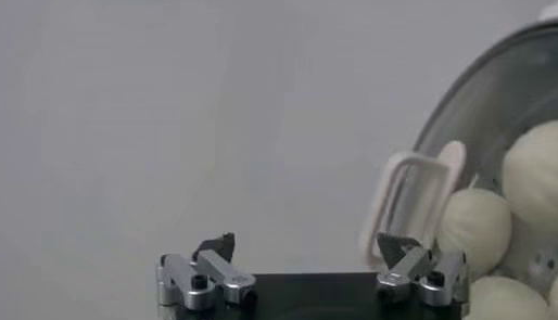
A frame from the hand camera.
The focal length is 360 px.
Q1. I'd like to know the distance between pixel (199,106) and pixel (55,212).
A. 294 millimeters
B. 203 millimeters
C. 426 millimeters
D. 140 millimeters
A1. A

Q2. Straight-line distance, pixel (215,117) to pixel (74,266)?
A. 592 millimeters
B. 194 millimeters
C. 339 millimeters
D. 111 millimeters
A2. C

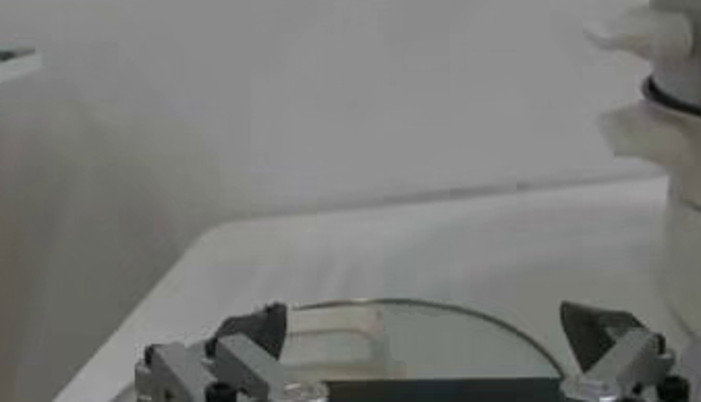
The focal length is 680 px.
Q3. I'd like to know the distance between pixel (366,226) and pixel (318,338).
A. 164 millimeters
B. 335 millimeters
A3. B

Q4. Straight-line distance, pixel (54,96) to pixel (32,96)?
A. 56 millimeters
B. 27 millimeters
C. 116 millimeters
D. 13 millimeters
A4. B

